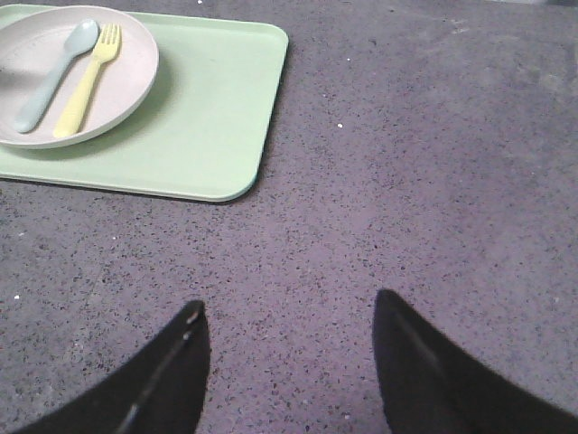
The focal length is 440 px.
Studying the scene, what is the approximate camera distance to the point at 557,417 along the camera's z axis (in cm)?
6.1

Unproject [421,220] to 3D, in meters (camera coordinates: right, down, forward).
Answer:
(0.115, 0.012, 0.379)

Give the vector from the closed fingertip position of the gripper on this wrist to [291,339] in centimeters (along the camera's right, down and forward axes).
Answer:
(0.1, 6.3, 20.1)

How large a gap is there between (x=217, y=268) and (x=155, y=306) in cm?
5.3

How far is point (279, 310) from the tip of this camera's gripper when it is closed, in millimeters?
219

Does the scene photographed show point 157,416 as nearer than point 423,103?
Yes

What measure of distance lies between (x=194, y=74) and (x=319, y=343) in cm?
32.8

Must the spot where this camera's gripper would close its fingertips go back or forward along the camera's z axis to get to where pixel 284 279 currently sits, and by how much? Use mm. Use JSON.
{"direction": "forward", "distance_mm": 229}

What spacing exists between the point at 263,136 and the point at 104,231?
0.17 meters

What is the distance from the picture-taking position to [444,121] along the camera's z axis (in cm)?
45.0

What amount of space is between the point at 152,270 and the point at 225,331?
79 millimetres

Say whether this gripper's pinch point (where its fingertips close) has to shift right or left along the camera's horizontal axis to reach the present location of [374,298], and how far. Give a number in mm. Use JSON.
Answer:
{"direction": "right", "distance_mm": 63}

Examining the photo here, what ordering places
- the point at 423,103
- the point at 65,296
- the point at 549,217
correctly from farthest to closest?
1. the point at 423,103
2. the point at 549,217
3. the point at 65,296

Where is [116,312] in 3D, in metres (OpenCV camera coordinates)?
(-0.125, 0.078, 0.331)

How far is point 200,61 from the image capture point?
20.15 inches

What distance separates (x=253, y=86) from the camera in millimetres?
484

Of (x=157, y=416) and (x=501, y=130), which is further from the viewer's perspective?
(x=501, y=130)

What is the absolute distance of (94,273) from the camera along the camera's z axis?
13.80 inches

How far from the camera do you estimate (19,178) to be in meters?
0.40

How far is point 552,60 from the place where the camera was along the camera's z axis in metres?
0.51

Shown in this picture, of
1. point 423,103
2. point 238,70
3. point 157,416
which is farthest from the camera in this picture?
point 238,70

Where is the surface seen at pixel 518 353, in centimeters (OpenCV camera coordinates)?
(16.1, 10.2, 31.2)

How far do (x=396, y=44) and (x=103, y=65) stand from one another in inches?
13.37

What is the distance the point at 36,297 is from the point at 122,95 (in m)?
0.23

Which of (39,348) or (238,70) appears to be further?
(238,70)

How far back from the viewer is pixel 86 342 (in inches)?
12.51

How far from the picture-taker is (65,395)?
297mm
